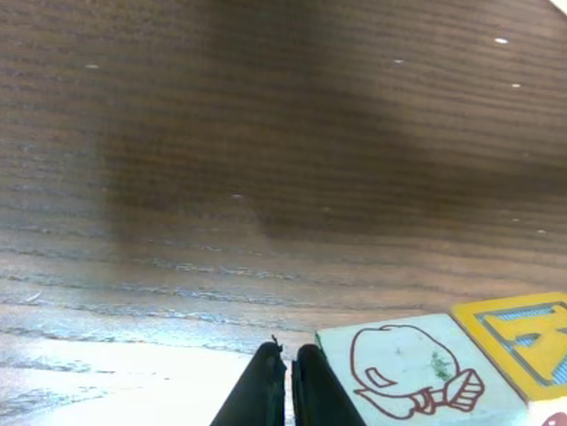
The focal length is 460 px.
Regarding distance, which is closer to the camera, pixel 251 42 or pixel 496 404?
pixel 496 404

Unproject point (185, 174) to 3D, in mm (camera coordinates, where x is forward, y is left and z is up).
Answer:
(145, 31, 12)

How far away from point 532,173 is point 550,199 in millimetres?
14

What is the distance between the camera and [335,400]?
0.07 metres

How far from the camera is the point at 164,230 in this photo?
0.14 meters

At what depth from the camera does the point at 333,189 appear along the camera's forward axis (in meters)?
0.16

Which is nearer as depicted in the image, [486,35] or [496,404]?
[496,404]

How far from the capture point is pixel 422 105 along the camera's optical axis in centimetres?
16.3

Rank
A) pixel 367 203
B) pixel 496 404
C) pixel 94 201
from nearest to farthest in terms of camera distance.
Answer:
pixel 496 404
pixel 94 201
pixel 367 203

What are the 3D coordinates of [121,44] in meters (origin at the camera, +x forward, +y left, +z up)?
(0.138, 0.049, 0.051)

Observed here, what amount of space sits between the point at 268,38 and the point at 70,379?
0.408 feet

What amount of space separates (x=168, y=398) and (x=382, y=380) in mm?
92

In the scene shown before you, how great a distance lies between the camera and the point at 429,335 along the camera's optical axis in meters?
0.09

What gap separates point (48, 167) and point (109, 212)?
0.072 feet

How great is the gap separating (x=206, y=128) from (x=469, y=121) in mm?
97

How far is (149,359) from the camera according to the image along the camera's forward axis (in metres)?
0.15

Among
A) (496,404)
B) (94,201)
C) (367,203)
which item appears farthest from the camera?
(367,203)

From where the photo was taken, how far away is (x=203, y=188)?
0.481 ft

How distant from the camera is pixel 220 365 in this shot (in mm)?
152

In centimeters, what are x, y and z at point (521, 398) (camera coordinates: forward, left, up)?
(7.7, -4.1, -3.2)

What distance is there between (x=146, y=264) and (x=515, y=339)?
0.10m

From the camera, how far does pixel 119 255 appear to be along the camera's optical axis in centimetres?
14.2
